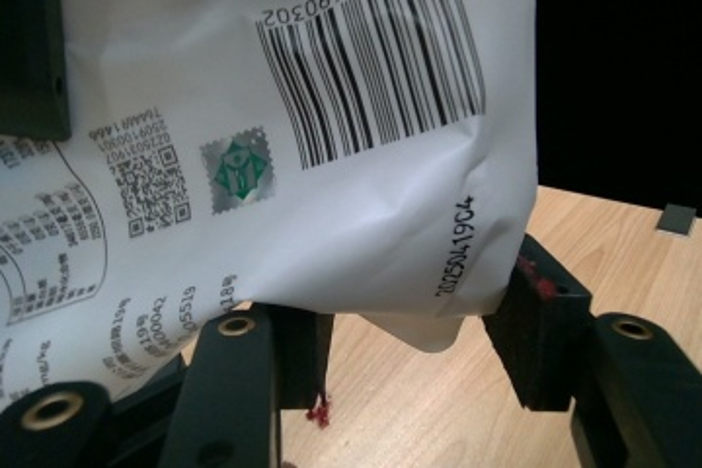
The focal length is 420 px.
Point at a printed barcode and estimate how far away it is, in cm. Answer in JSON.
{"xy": [377, 71], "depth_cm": 5.9}
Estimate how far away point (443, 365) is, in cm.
23.1
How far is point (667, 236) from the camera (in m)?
0.307
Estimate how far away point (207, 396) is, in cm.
5.2
